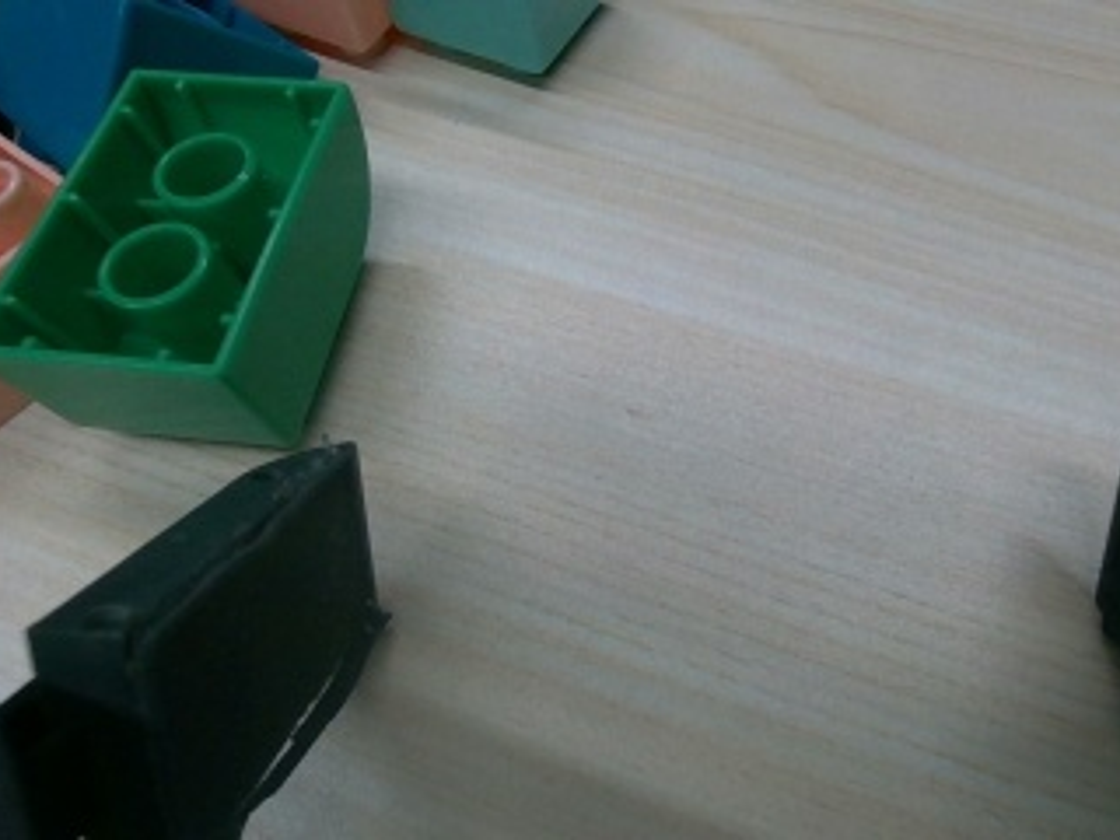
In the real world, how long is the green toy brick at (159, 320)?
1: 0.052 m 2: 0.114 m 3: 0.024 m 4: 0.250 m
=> 1
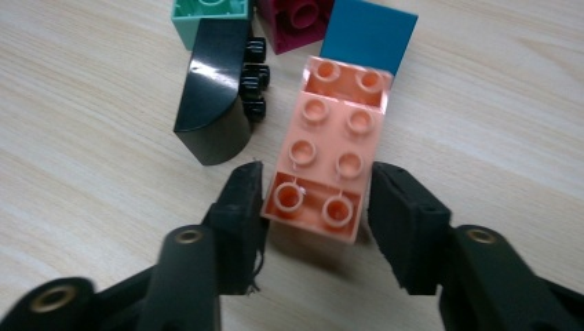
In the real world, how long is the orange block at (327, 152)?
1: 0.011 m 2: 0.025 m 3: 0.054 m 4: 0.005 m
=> 3
